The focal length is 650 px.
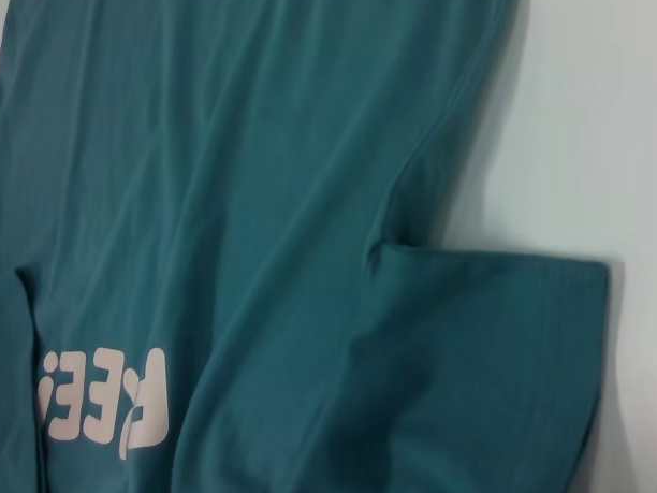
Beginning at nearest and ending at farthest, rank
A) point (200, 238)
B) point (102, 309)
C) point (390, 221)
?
1. point (390, 221)
2. point (200, 238)
3. point (102, 309)

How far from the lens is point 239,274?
0.32m

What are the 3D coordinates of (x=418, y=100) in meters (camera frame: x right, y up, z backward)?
(0.038, 0.061, -0.273)

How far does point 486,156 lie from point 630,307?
0.08 m

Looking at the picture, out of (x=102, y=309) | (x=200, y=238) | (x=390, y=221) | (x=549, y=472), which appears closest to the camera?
(x=549, y=472)

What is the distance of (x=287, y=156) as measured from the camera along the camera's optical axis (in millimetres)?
321

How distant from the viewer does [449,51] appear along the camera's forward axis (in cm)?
26.8

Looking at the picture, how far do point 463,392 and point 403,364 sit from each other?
2.5cm

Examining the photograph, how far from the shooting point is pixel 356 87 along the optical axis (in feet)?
0.98

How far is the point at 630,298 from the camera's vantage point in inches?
8.17

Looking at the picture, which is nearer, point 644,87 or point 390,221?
point 644,87

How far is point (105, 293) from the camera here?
16.26 inches

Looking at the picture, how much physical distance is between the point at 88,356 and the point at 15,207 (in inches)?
7.12

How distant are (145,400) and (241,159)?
13.3cm

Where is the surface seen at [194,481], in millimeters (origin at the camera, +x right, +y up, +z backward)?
(-64, -112, -312)

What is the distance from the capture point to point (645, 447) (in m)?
0.20

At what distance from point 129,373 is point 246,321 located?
111mm

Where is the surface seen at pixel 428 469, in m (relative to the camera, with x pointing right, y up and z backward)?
(0.036, -0.081, -0.237)

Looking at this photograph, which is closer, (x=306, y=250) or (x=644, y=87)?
(x=644, y=87)

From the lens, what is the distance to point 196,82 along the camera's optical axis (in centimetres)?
38.9

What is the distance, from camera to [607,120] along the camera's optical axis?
22.3cm

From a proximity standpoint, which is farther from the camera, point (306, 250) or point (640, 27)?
point (306, 250)
